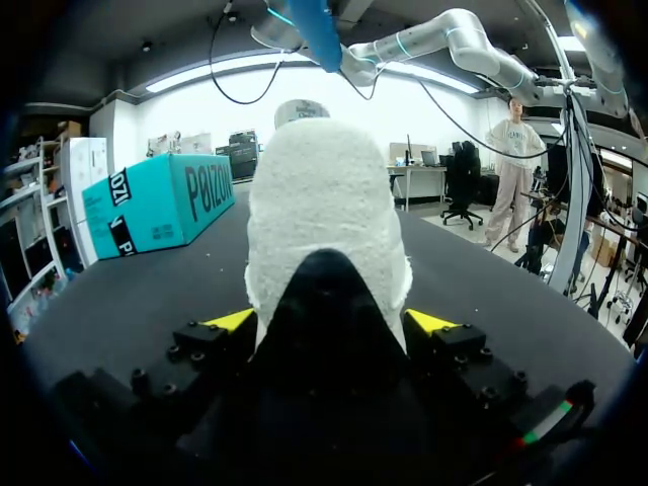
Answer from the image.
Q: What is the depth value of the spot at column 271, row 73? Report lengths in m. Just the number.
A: 2.38
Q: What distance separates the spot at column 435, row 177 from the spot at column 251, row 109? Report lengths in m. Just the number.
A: 3.26
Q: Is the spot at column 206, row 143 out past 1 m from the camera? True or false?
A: true
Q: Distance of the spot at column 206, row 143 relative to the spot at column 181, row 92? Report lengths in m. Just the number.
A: 1.21
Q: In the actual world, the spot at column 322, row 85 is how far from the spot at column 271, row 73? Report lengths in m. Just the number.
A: 0.79
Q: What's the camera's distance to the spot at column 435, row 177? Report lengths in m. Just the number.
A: 3.41
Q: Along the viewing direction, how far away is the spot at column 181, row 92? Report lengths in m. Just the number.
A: 2.13
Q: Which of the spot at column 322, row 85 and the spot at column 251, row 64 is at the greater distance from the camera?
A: spot at column 322, row 85
